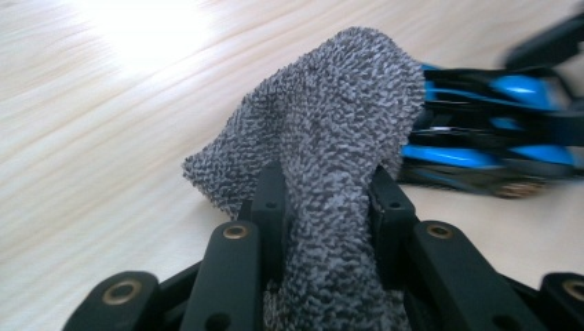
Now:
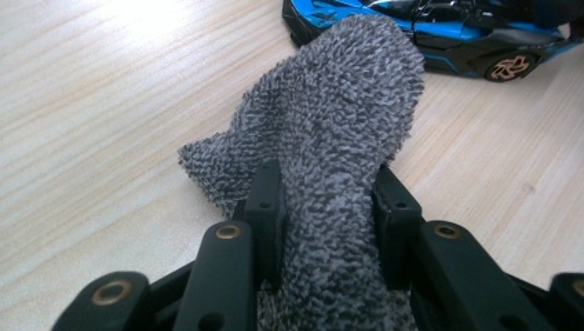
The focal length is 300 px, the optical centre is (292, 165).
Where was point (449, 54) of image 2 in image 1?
[457, 177]
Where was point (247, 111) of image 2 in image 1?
moved
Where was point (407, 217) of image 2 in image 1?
on the gripper
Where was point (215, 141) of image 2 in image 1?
moved
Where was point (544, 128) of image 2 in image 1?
[559, 255]
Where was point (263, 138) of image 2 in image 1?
moved
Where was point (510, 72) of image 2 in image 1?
[521, 192]
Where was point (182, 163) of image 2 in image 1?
moved
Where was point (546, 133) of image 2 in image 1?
[561, 260]
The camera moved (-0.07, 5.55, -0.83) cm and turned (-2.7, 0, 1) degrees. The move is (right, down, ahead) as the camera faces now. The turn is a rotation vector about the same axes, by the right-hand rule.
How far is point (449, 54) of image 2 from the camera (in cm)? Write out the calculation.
In image 1: (457, 177)
Lens distortion: small
With the camera's turn undone = (457, 177) rotated by (2.7, 0, -1) degrees = (457, 160)
Shift in y = 160 - 54 = 106 px
Pixels from centre = 160 - 165 = -5 px
Depth = (focal length * move down - pixels from centre * move ahead) / shift = (300 * 5.55 - (-5) * (-0.83)) / 106 = (1665 - 4.15) / 106 = 1660.85 / 106 = 15.7 cm
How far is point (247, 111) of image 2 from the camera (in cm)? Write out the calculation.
In image 1: it moved, so can't triangulate
Depth ≈ 9.3 cm
